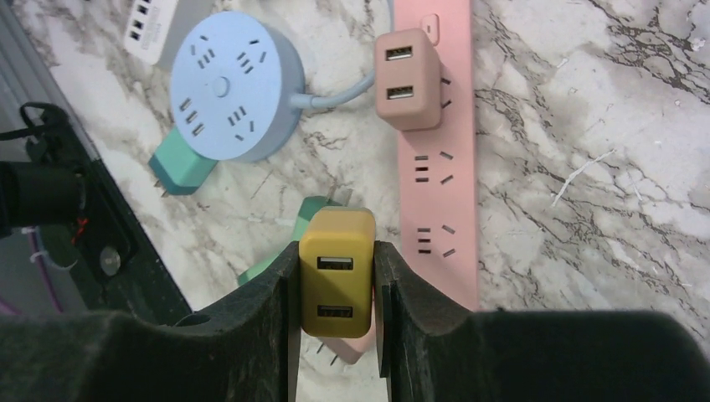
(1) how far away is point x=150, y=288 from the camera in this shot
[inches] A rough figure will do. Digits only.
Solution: 14
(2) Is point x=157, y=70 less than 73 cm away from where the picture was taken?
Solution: Yes.
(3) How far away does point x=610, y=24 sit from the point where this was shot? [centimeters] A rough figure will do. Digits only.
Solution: 19
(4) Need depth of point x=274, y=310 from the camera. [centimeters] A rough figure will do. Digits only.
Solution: 8
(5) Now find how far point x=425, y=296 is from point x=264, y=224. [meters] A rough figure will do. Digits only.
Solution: 0.23
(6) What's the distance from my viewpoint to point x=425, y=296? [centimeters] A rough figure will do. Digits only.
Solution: 9
